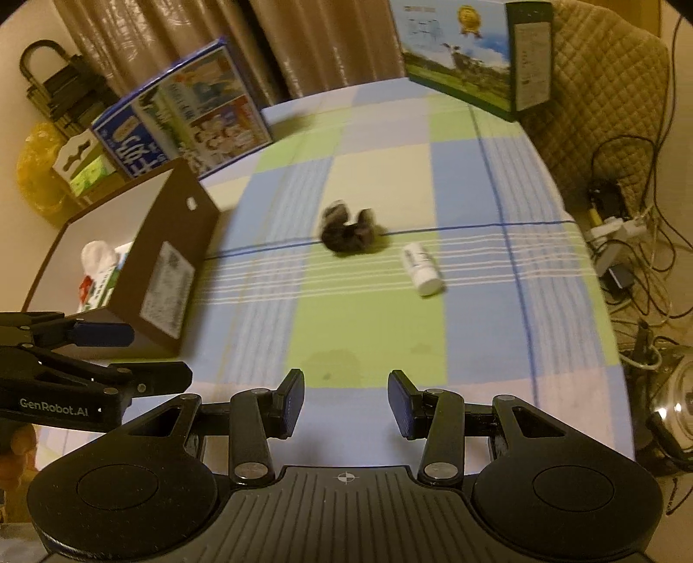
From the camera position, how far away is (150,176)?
0.40 m

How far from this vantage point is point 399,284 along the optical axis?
0.32 metres

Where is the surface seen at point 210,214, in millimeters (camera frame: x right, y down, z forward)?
(-201, -124, 443)

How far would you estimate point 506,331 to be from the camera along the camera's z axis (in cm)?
26.1

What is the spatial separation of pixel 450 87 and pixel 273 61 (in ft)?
4.18

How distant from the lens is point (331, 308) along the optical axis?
0.33 metres

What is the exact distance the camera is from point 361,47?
1.20m

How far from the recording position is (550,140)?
0.55 meters

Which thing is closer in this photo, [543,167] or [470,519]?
[470,519]

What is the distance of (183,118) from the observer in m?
0.44

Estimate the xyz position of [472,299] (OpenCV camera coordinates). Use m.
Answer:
(0.119, 0.001, 0.287)

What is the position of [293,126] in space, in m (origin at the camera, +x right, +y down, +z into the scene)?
(-0.100, -0.332, 0.563)

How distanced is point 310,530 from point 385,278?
0.29m

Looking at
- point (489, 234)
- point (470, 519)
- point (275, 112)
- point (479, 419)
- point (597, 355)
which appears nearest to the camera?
point (470, 519)

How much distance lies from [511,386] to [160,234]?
1.302ft

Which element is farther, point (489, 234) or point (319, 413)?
point (489, 234)

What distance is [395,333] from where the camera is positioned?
291 millimetres

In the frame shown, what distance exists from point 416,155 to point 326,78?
131.0cm

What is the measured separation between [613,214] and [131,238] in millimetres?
1076

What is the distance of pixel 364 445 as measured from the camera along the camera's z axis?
24.4cm

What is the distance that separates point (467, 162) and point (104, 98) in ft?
7.19

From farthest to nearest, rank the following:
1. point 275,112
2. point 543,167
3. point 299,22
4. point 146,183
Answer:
1. point 299,22
2. point 275,112
3. point 146,183
4. point 543,167
